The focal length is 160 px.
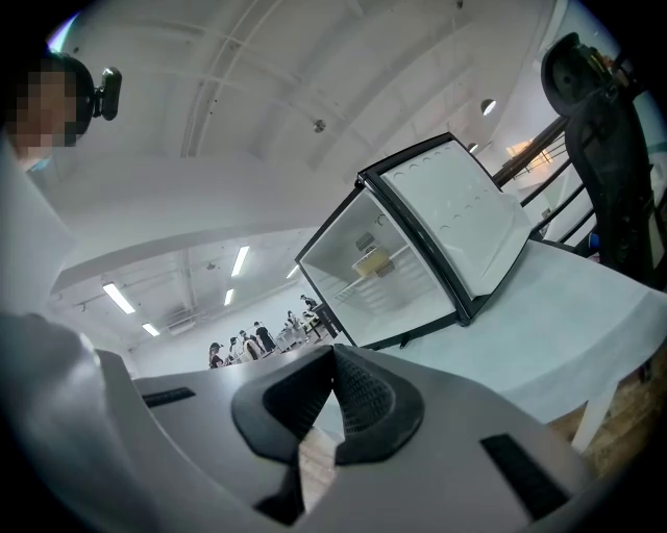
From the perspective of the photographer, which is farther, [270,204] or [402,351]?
[270,204]

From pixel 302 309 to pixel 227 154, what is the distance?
4616 mm

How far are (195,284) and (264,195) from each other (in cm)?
311.4

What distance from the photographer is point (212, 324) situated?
3969 millimetres

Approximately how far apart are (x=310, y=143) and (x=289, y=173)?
0.652m

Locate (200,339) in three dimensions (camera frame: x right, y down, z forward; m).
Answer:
(-3.947, 2.139, 3.526)

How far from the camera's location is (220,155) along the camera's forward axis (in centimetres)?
162.4

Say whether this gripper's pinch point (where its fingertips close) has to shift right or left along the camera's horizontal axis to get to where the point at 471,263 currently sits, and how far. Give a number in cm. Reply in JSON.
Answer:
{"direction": "right", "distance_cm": 31.0}

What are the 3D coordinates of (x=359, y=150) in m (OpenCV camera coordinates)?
(0.526, -2.605, 3.018)

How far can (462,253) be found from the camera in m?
0.293

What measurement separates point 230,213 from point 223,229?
0.225 meters

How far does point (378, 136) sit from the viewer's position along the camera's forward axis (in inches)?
113.92

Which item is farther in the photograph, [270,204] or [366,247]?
[270,204]

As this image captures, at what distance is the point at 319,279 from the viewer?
2.030ft

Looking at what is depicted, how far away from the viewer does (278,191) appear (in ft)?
6.972

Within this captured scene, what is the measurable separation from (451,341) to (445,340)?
22 mm

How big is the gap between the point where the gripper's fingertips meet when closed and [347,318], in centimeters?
51.8

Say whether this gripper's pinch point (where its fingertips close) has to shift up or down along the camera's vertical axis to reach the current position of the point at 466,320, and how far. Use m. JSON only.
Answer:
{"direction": "down", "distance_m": 0.074}

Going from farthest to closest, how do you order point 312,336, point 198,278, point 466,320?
point 312,336 → point 198,278 → point 466,320

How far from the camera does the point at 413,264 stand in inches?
22.49

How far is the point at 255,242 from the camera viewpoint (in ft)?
10.543

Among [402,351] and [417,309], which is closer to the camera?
[402,351]

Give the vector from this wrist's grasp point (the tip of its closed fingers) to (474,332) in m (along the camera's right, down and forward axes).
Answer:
(0.331, 0.100, 0.173)

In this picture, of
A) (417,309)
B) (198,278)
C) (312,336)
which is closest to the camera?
(417,309)

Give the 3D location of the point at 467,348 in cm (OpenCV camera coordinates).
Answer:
(28.6, 17.6, 25.9)

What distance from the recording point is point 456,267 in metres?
0.302

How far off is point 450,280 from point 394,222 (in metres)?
0.197
